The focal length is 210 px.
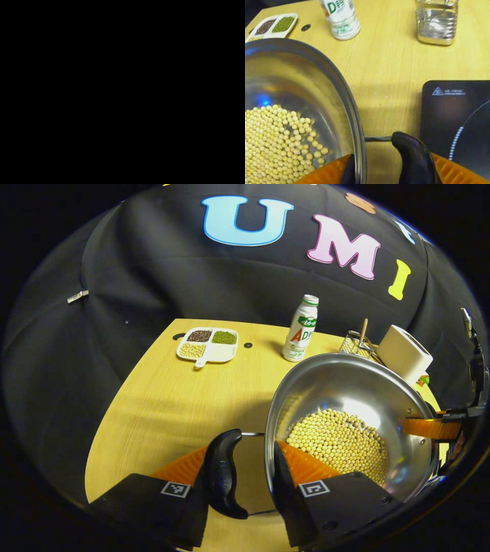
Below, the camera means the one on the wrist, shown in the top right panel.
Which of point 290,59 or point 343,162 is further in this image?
point 290,59

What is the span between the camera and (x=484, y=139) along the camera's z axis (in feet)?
0.678

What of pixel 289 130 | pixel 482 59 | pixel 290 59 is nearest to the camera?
pixel 290 59

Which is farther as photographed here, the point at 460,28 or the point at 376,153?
the point at 460,28

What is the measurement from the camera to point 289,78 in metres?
0.201

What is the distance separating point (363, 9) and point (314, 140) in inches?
17.33

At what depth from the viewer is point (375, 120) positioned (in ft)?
1.037

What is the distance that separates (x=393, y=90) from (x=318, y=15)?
0.365m

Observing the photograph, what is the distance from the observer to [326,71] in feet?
0.501

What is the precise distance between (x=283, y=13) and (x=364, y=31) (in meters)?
0.352

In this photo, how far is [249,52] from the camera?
0.189 m

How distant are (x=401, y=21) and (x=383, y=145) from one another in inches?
12.83

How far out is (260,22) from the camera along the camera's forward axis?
55.8 cm

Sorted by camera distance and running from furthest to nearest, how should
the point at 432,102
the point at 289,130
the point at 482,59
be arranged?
the point at 482,59, the point at 432,102, the point at 289,130

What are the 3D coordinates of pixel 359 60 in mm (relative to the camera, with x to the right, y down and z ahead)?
(-15, -70, 397)

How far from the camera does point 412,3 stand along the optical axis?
0.484 meters

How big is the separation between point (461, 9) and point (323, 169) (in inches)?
19.57

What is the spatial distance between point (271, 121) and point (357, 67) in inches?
8.51

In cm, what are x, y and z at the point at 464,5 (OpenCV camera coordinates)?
(24.7, -24.7, 43.3)

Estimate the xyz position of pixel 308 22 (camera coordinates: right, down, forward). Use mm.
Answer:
(-172, -217, 524)

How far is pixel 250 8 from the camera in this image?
68.3 centimetres

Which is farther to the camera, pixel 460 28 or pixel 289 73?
pixel 460 28

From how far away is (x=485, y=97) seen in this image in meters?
0.236
